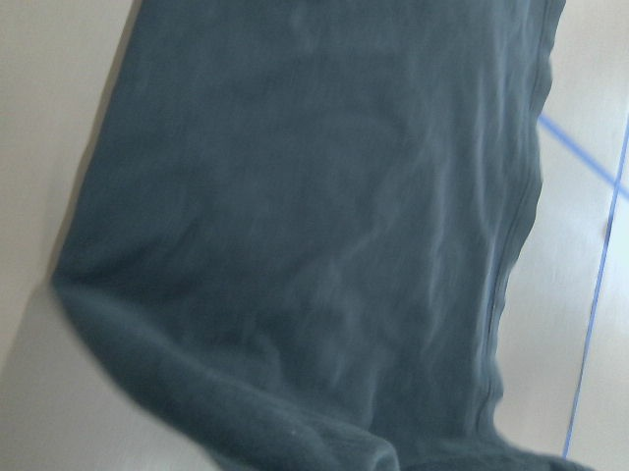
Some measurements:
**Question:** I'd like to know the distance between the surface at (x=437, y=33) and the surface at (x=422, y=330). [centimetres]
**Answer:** 22.7 cm

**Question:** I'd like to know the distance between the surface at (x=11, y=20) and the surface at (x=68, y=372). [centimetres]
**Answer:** 16.6 cm

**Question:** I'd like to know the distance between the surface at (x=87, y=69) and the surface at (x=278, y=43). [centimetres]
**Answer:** 10.8 cm

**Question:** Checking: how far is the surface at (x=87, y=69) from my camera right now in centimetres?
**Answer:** 22.0 cm

